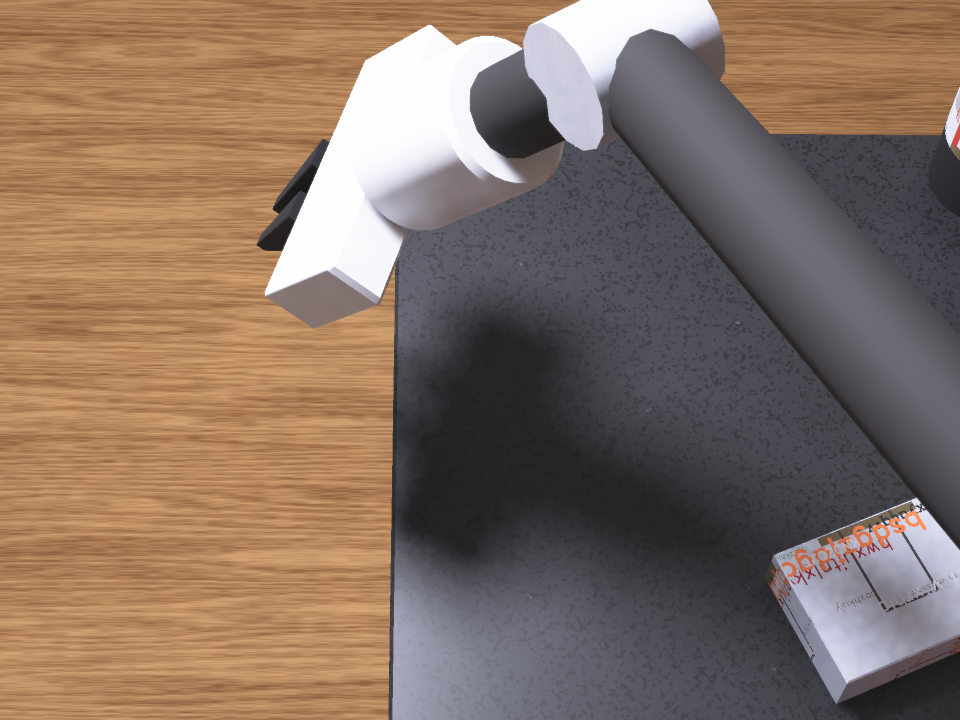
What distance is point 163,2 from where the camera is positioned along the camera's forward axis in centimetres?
232.0

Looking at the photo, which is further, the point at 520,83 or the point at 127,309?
the point at 127,309

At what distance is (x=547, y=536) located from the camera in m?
0.893

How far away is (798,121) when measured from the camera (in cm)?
224.4

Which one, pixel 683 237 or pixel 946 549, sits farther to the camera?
pixel 683 237

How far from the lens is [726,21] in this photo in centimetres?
232.9

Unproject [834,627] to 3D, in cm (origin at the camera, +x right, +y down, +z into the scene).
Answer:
(16.7, 12.6, 84.2)

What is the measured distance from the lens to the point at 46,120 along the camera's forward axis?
2.212 m

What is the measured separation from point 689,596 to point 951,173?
291mm

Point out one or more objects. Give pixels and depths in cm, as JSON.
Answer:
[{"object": "box", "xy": [872, 598], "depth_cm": 85.0}]

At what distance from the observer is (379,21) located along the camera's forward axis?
231.3 cm

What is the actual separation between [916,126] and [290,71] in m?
0.790

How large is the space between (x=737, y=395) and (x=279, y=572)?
104.0cm

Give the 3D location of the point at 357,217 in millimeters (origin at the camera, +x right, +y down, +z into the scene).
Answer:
(-52, -60, 759)

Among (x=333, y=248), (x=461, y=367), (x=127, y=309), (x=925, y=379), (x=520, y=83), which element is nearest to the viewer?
(x=925, y=379)

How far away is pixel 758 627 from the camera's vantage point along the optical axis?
871 millimetres

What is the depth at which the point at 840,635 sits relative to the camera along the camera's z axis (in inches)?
33.07

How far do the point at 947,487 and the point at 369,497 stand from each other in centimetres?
148.7
